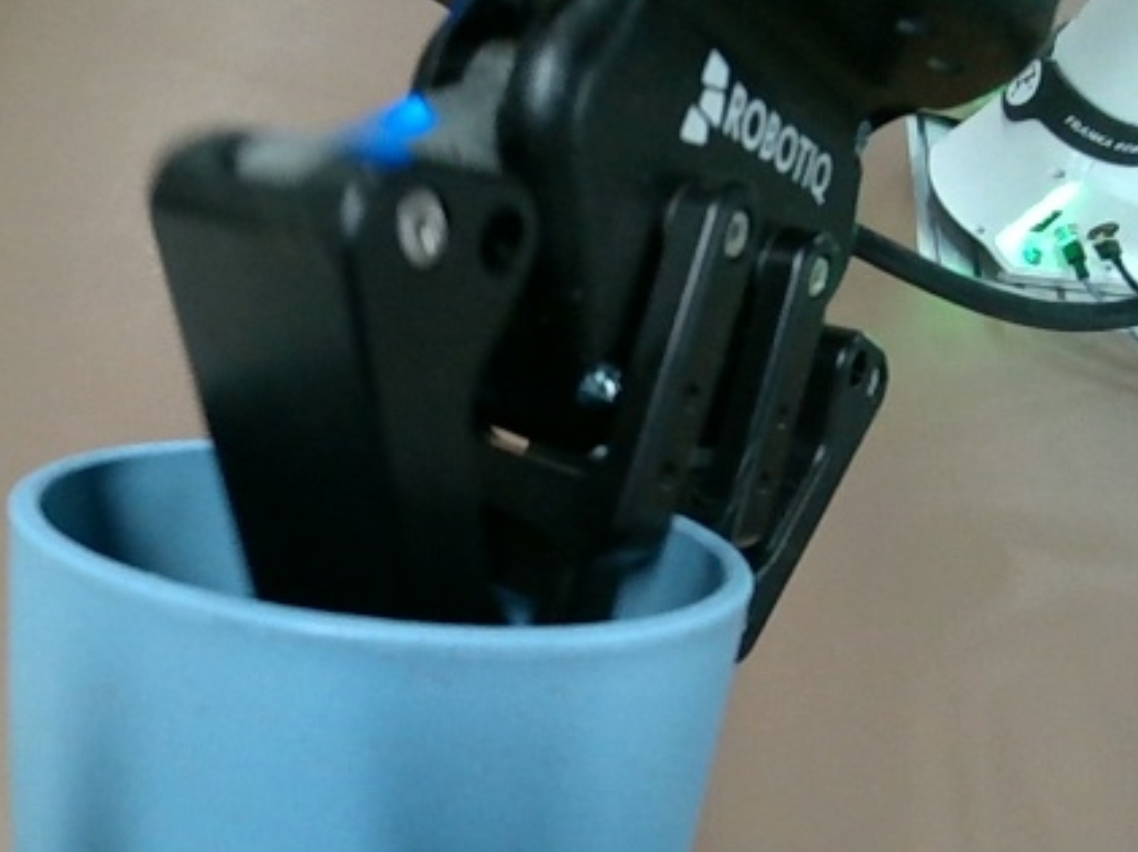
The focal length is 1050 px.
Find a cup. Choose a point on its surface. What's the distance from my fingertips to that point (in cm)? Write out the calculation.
Where the fingertips would meet: at (363, 841), depth ≈ 16.4 cm
Cup: at (368, 839), depth ≈ 8.3 cm
Ahead = object depth - fingertip depth = 8.3 - 16.4 = -8.1 cm
Right of the fingertips ≈ 0.5 cm
Down from the fingertips ≈ -3.1 cm
Straight-line distance = sqrt(ahead^2 + right^2 + down^2) = sqrt((-8.1)^2 + 0.5^2 + (-3.1)^2) = 8.7 cm
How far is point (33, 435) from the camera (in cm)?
64.0
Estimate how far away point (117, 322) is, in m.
0.687
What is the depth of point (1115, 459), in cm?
82.0
